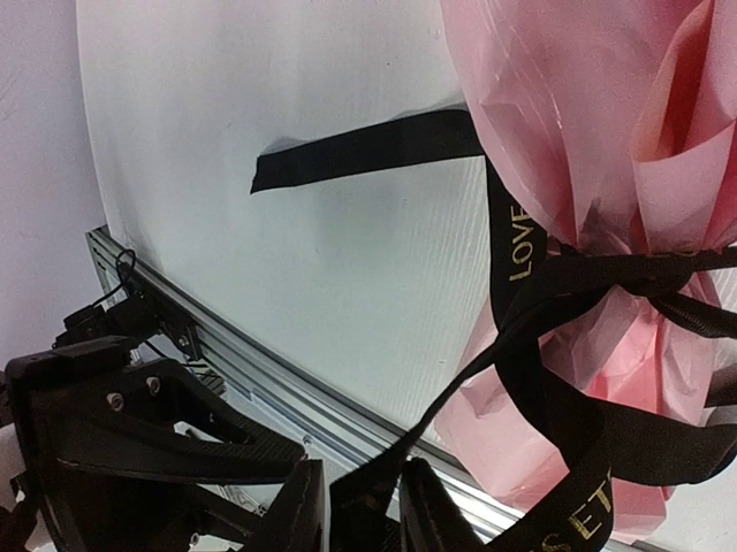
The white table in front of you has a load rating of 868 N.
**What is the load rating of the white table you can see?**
The white table has a load rating of 868 N.

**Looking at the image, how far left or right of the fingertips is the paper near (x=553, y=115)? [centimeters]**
Right 5.4 centimeters

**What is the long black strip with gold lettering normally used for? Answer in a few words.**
Tying and decorating gifts or bouquets

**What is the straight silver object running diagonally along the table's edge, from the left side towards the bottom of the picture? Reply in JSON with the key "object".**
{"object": "metal rail"}

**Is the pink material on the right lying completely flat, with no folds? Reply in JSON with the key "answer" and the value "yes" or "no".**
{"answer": "no"}

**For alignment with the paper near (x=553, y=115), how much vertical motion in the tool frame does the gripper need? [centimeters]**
Up 8.5 centimeters

